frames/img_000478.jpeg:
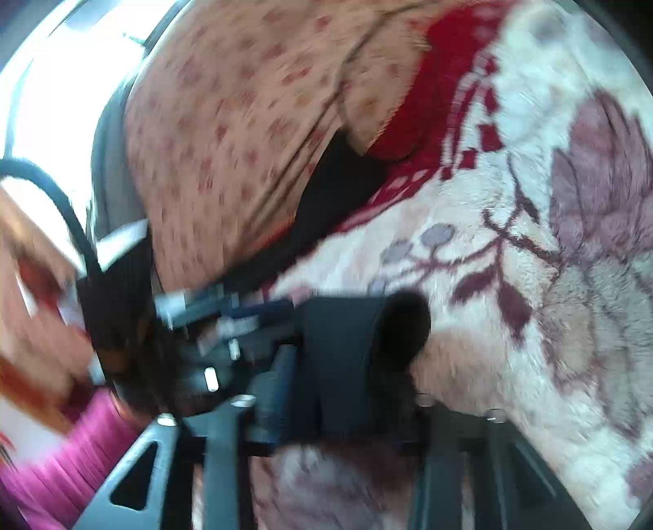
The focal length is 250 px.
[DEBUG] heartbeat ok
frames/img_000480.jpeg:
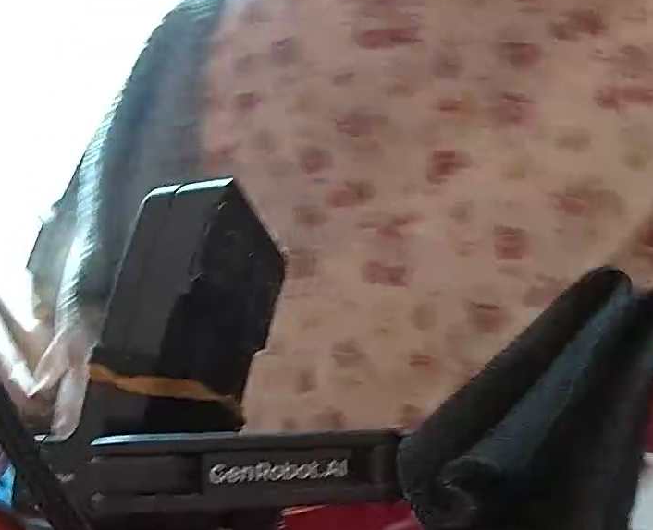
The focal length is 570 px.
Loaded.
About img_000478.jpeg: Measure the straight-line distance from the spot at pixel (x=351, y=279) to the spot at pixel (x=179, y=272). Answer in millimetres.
497
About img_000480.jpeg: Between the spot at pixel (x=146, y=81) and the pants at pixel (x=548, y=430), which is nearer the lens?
pants at pixel (x=548, y=430)
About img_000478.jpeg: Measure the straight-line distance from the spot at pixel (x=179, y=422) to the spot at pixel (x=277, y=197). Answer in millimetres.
350
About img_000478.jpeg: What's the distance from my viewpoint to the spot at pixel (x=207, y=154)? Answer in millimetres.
383
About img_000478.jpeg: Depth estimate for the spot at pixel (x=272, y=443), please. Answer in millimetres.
67
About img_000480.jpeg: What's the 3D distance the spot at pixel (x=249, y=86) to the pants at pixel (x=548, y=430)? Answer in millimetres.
572
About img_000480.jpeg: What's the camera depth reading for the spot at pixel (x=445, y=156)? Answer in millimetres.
490
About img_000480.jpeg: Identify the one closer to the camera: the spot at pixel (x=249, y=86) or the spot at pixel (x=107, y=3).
spot at pixel (x=249, y=86)
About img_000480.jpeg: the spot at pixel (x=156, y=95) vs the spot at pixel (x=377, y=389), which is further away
spot at pixel (x=156, y=95)
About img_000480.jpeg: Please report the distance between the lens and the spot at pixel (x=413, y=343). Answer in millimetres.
482
